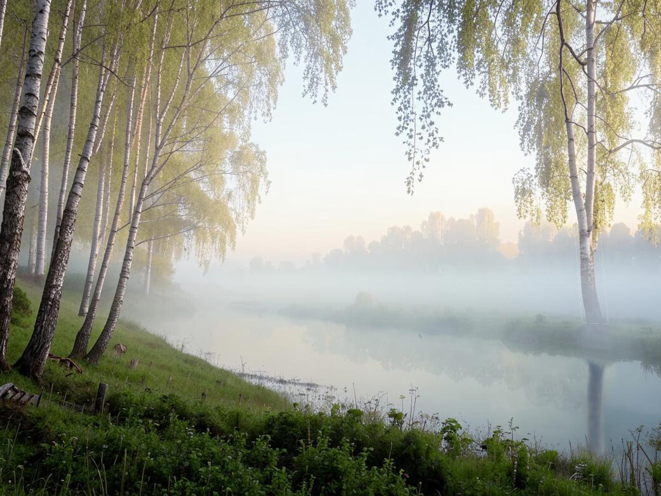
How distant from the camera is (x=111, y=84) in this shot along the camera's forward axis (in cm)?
1197

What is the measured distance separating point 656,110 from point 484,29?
14.9 metres

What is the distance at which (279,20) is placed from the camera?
34.6 ft

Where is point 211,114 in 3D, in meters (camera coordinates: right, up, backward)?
(-4.83, 5.40, -15.81)

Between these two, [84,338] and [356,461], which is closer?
[356,461]

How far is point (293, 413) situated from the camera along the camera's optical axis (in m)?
5.73

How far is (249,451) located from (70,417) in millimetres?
2490

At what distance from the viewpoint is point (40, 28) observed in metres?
6.16

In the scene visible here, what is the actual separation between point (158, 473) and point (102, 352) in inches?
236

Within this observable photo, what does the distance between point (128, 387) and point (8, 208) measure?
11.7 feet

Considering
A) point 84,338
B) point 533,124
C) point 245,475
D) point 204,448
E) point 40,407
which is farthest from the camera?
point 533,124

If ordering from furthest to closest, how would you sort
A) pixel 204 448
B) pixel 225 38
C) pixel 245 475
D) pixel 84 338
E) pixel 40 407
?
1. pixel 225 38
2. pixel 84 338
3. pixel 40 407
4. pixel 204 448
5. pixel 245 475

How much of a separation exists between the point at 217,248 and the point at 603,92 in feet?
62.2

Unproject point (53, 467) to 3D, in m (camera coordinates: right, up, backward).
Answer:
(-2.57, -2.04, -3.59)

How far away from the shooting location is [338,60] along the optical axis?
406 inches

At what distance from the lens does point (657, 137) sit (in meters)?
15.2

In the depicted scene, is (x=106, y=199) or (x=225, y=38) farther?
(x=106, y=199)

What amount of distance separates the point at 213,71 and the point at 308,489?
32.2 ft

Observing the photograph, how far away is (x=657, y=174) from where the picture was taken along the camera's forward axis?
14.9m

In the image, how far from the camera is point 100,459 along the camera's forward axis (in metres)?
3.76

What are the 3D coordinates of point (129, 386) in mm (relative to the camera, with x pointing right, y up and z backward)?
(-3729, -2570, -7196)

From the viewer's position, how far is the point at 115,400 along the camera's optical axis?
5.98 metres
